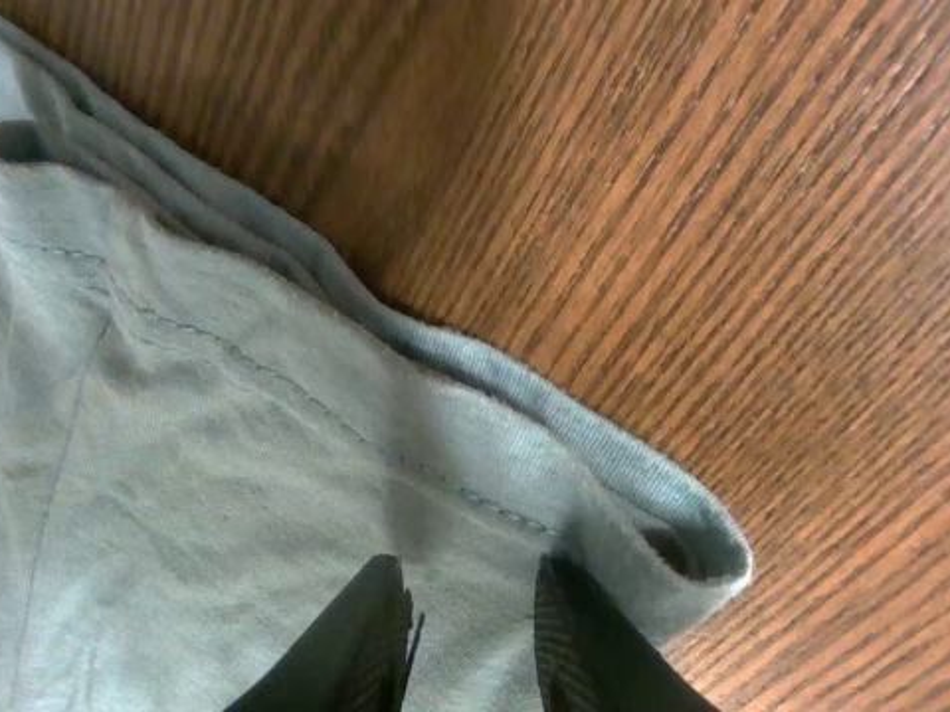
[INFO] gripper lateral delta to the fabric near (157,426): Left 6 cm.
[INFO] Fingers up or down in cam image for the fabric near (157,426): Up.
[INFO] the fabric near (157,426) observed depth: 11 cm.
